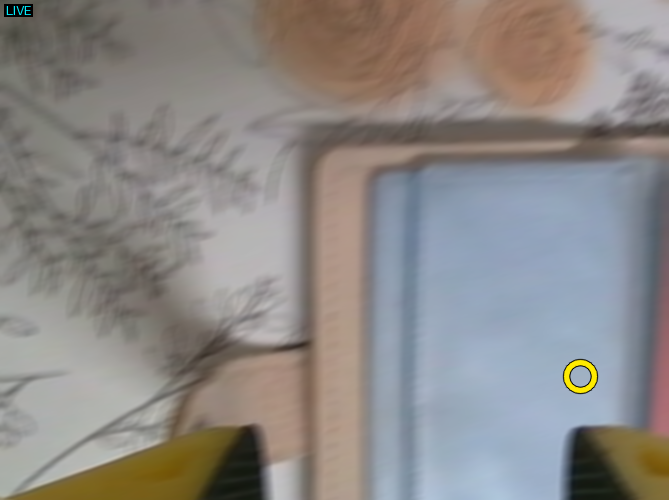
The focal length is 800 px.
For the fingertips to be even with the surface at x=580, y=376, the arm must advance 7.3 centimetres.
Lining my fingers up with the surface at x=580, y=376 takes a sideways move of 3.8 centimetres right.
